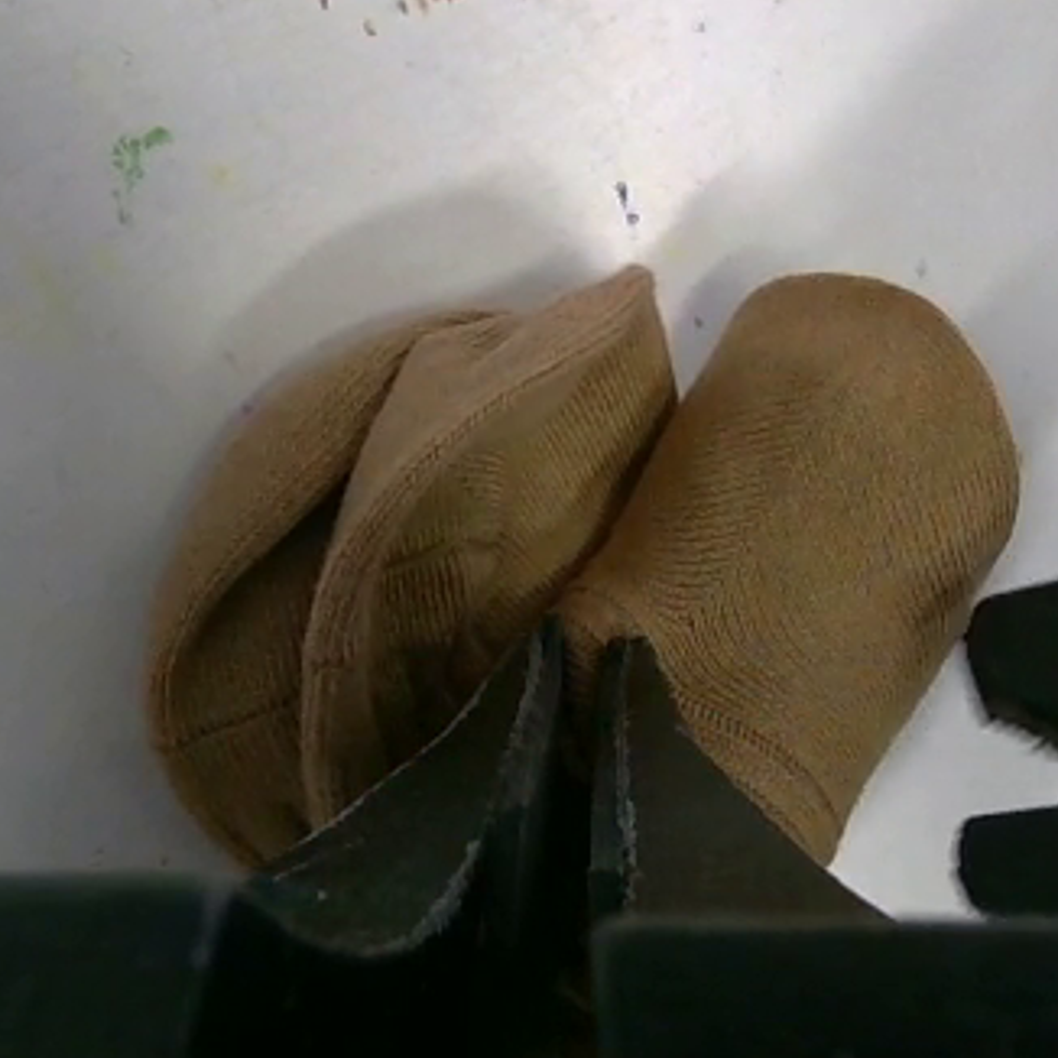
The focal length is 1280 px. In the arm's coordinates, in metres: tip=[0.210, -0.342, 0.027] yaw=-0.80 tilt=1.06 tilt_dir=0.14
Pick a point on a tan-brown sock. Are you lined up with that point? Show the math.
Tan-brown sock: pixel (517, 423)
Spot straight below the gripper: (478, 637)
Gap right in the picture ~ -0.008 m (measured parallel to the ground, though from here the point appears right of the landing spot)
Gap up in the picture ~ 0.027 m
Picture right, in the arm's axes = (cos(yaw), sin(yaw)) = (cos(-0.80), sin(-0.80)) = (0.697, -0.717)
Picture up, in the arm's axes = (-sin(yaw), cos(yaw)) = (0.717, 0.697)
Move = gap right * picture right + gap up * picture up = -0.008 * (0.697, -0.717) + 0.027 * (0.717, 0.697) = (0.014, 0.025) m
Target = tip + move = (0.210, -0.342) + (0.014, 0.025) = (0.224, -0.317) m
Length of the move = sqrt(0.014**2 + 0.025**2) = 0.029 m
Lined up (within 0.02 m)? 0.029 >= 0.02, so no
